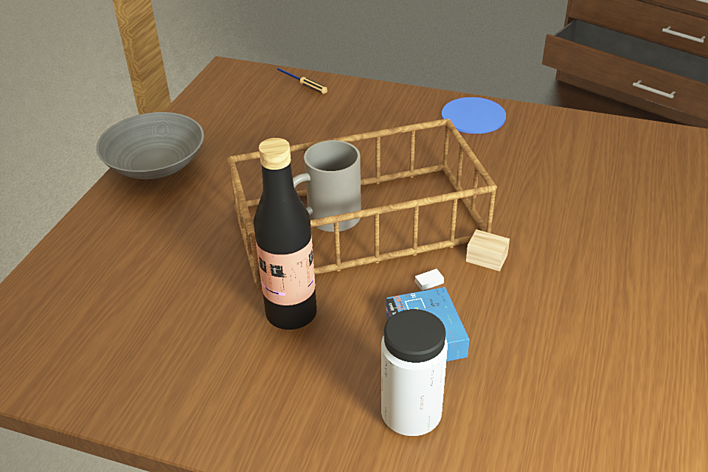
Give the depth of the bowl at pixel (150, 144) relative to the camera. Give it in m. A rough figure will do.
Around 1.2 m.
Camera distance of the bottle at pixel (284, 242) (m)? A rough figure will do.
Approximately 0.8 m.
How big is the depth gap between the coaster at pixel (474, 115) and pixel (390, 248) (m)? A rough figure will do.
That's about 0.2 m.
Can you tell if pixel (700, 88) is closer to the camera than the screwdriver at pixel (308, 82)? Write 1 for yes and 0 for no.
0
